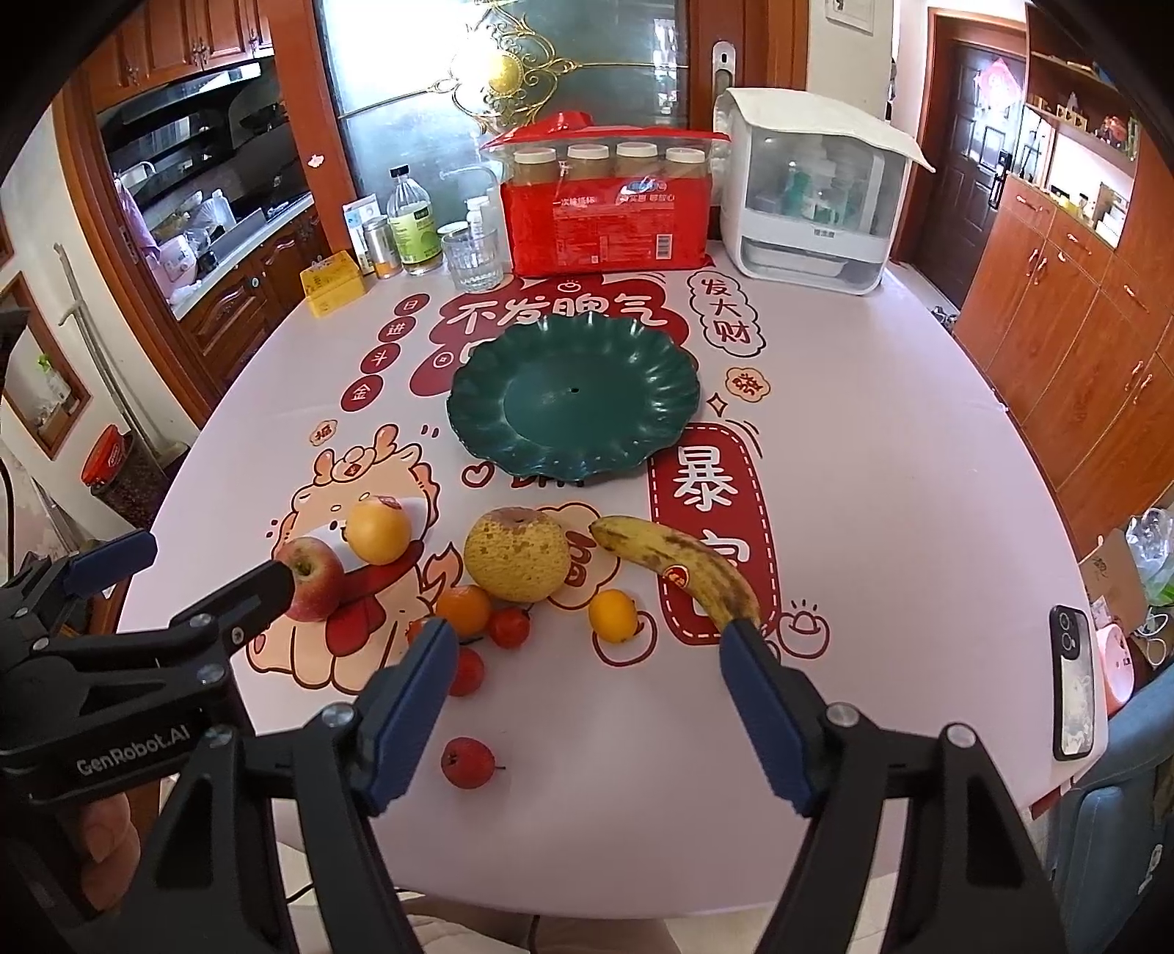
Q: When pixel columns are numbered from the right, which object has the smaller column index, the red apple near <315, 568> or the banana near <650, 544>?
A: The banana.
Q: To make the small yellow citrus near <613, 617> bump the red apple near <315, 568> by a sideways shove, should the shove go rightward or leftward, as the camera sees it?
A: Leftward.
